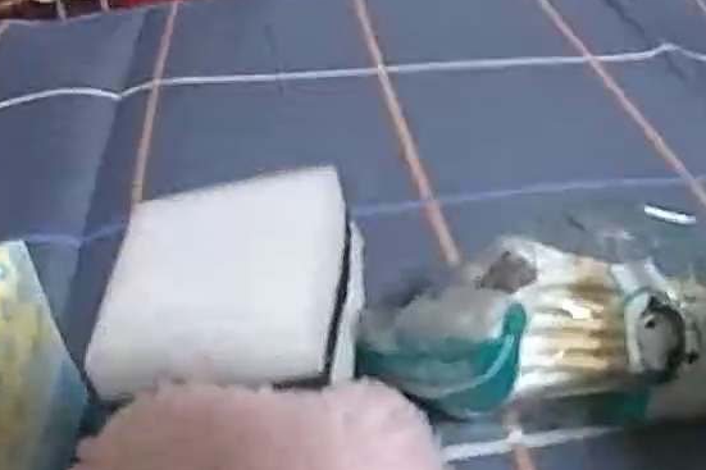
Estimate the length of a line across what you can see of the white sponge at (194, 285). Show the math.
True size ~ 5.8 cm
Opposite edges: (104, 293), (361, 273)
Size in the image = sqrt((361 - 104)**2 + (293 - 273)**2) = 258 px
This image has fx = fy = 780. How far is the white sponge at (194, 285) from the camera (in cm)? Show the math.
Depth = focal length * true size / size in the image = 780 * 5.8 / 258 = 17.5 cm
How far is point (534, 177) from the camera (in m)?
0.254
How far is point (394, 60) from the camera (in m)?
0.312
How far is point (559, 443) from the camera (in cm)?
17.8
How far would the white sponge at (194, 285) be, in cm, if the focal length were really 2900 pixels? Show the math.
Depth = focal length * true size / size in the image = 2900 * 5.8 / 258 = 65.2 cm
